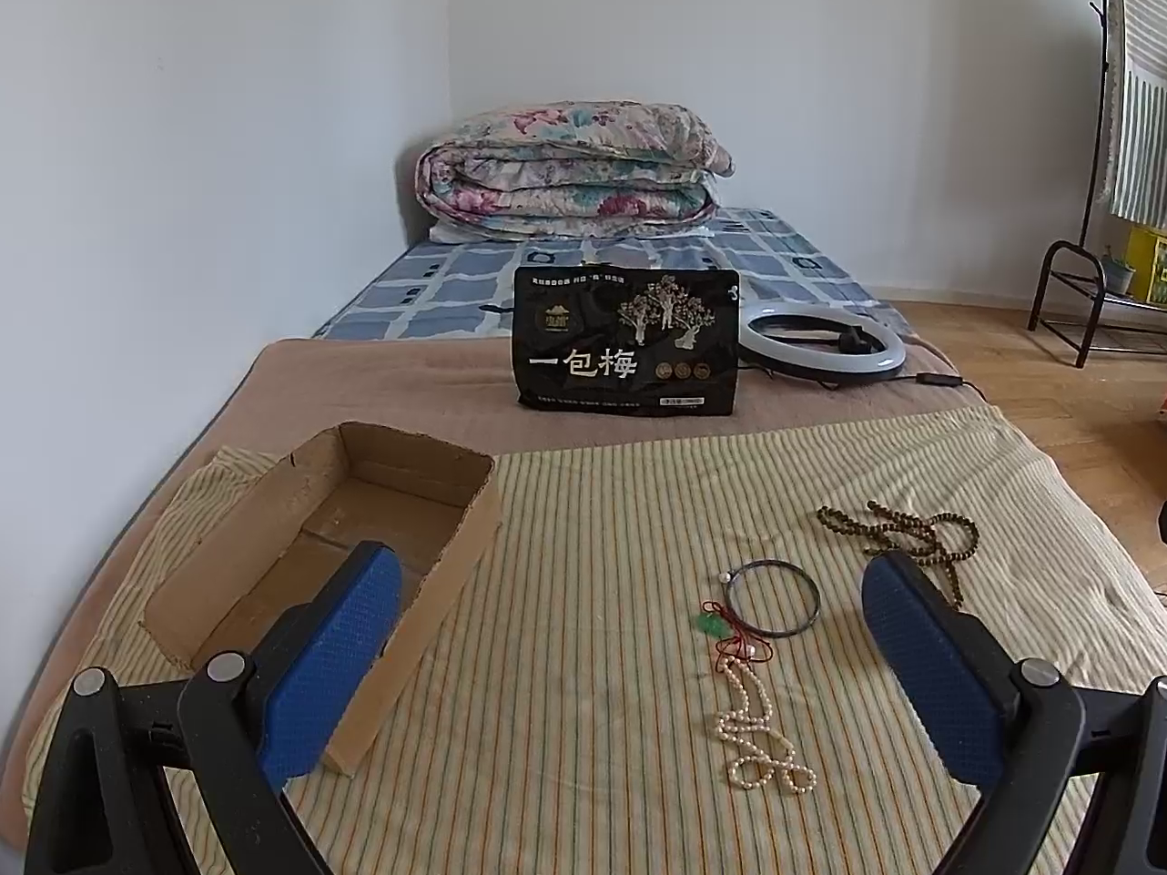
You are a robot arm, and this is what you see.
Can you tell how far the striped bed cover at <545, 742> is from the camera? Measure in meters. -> The striped bed cover at <545, 742> sits about 0.277 m away.
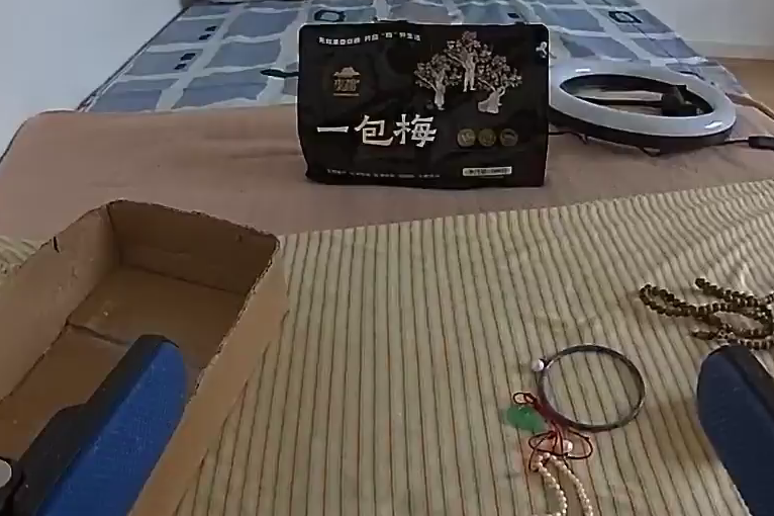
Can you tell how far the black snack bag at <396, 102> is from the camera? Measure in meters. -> The black snack bag at <396, 102> sits about 0.579 m away.
